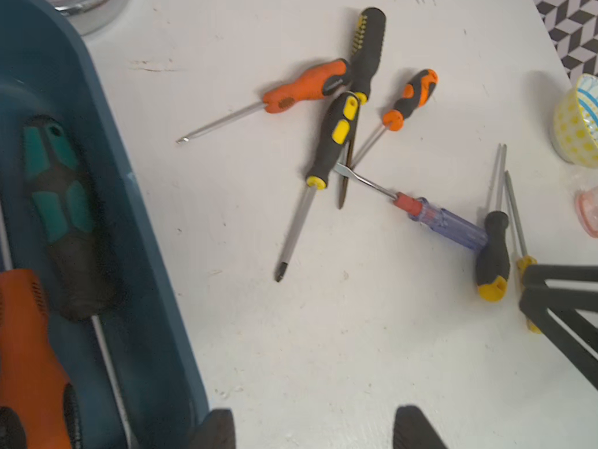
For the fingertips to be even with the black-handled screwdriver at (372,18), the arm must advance 33.3 cm.
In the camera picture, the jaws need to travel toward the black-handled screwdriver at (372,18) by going up.
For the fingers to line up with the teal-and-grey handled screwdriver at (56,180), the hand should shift 11.5 cm left.
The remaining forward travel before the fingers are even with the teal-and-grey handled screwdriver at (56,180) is 10.8 cm.
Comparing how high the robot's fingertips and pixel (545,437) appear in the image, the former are higher.
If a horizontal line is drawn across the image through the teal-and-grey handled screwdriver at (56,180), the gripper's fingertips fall below it.
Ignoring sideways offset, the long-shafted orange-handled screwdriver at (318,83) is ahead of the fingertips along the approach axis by 25.7 cm.
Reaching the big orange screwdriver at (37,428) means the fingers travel 10.3 cm left, 6.0 cm down and 3.6 cm forward.
